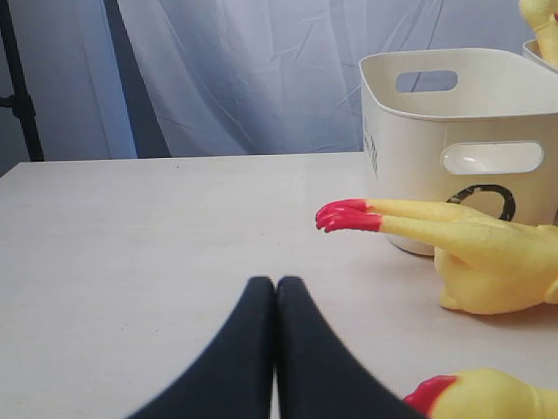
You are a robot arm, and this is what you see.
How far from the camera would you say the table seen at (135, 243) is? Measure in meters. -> About 0.526 m
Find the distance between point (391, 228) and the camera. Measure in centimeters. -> About 35.9 cm
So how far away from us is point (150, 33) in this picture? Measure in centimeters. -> About 86.6 cm
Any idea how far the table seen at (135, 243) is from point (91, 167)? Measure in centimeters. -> About 23.8 cm
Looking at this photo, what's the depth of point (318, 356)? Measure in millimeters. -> About 82 mm
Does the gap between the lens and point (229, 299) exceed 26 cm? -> Yes
